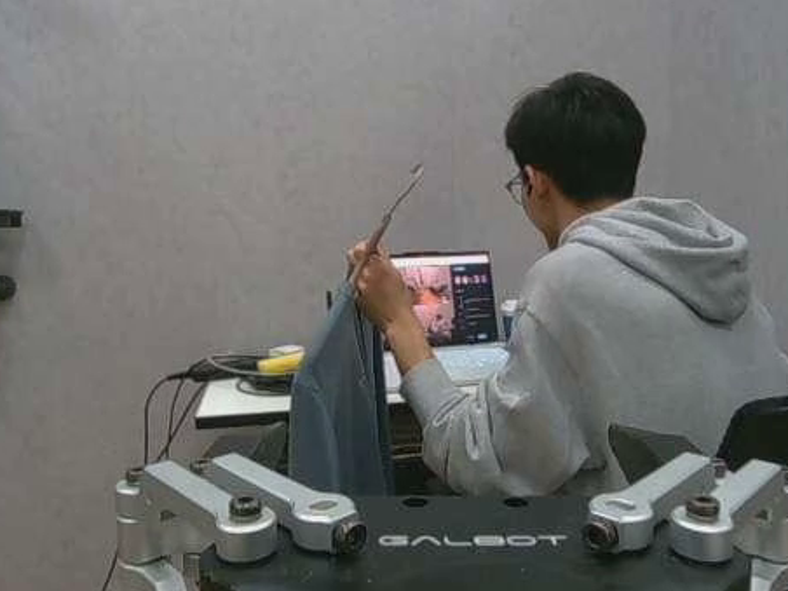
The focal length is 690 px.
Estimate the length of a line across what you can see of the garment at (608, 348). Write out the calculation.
Real size: about 45.4 cm
Endpoints: (421, 422), (752, 292)
Apparent size = sqrt((752 - 421)^2 + (422 - 292)^2) = 356 px
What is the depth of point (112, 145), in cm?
164.3
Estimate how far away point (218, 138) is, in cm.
168.8
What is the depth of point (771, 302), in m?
1.531
